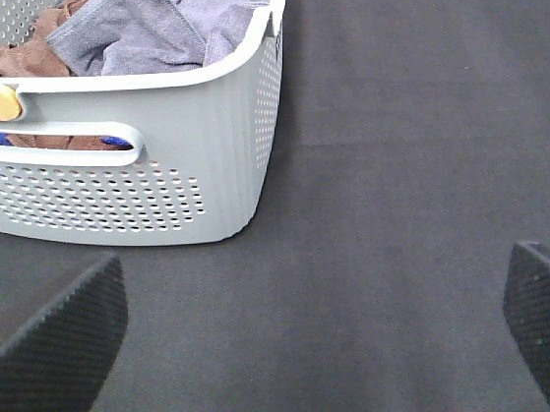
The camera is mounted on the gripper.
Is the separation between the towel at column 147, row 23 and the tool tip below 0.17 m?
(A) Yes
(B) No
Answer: (B)
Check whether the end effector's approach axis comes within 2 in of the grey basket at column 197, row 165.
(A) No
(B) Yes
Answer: (A)
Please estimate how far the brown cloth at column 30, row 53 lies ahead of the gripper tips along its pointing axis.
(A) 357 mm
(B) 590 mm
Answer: (A)
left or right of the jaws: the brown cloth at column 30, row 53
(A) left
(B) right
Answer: (A)
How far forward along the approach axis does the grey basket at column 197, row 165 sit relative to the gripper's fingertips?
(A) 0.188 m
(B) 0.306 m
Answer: (A)
